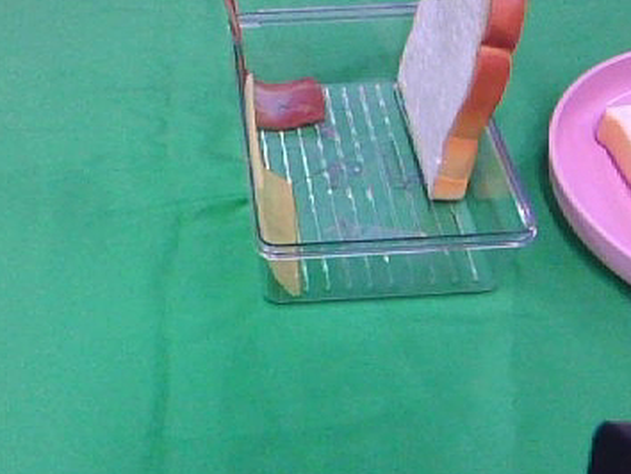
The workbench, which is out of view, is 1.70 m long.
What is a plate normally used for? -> Serving food
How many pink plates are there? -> There is one pink plate.
What distance separates the spot at [289, 378] from the camera (cm)? No need to be exact. Leave out the unit. -> 42
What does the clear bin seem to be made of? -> Transparent plastic
Say how much deeper the spot at [36, 79] sits than the spot @ [280, 220]. [cm] No need to be exact. Leave out the unit. -> 8
Give me the range from the camera to the upright bread slice @ [466, 38]. [cm] No need to be exact. Leave out the unit. -> 44
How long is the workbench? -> The workbench is 1.70 m long.
